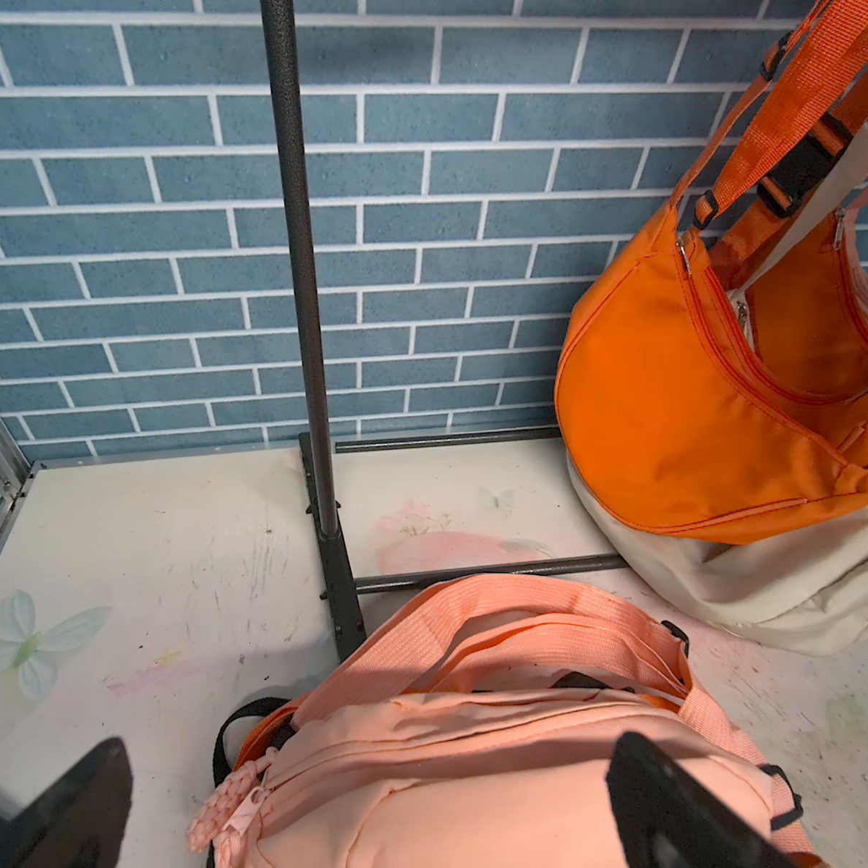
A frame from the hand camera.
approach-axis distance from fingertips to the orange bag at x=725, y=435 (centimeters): 31.1
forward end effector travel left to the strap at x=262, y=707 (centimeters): 19.9
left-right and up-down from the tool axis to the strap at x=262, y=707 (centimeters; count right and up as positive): [-8.4, -24.4]
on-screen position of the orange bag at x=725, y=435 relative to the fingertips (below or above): above
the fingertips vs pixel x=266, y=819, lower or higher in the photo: higher
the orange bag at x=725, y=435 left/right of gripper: right
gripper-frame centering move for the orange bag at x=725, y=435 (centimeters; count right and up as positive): [29.8, -7.6]
